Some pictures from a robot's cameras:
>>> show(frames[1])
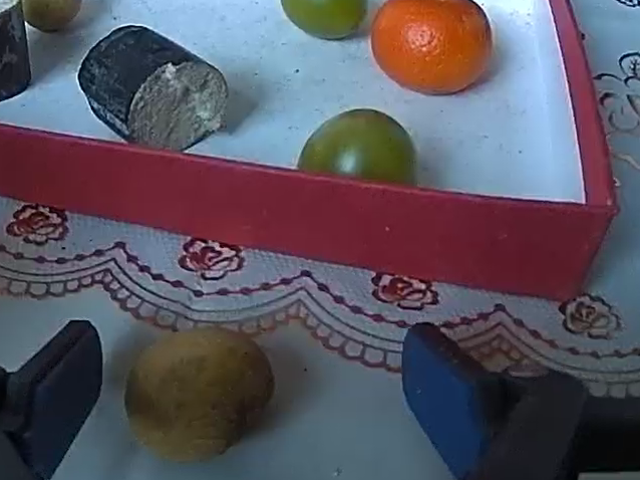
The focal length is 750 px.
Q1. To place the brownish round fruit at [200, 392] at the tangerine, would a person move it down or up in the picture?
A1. Up

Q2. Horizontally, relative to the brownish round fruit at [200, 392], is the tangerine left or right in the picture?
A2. Right

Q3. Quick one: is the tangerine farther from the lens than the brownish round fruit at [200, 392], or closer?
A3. Farther

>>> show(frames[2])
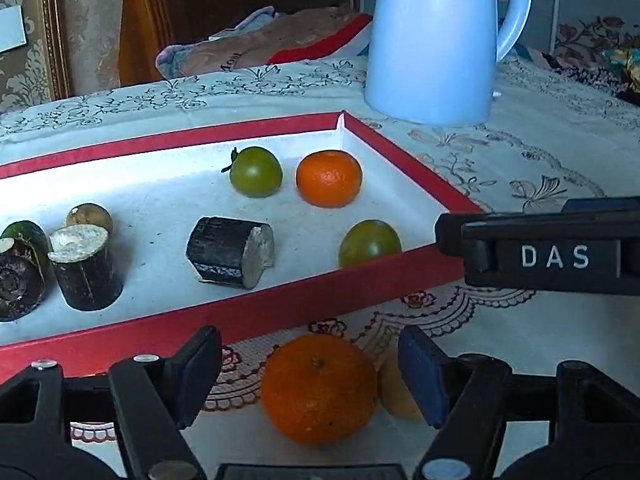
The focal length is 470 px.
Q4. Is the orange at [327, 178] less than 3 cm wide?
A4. No

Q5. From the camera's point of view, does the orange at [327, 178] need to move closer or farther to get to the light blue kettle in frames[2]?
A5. Farther

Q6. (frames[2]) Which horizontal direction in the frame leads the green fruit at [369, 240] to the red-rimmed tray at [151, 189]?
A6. Left

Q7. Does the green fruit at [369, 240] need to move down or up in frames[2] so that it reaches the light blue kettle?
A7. Up

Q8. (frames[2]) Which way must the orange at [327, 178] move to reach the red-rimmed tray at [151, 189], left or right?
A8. Left

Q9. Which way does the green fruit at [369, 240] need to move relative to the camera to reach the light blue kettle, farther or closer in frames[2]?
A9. Farther

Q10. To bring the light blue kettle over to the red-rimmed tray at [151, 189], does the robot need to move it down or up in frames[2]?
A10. Down

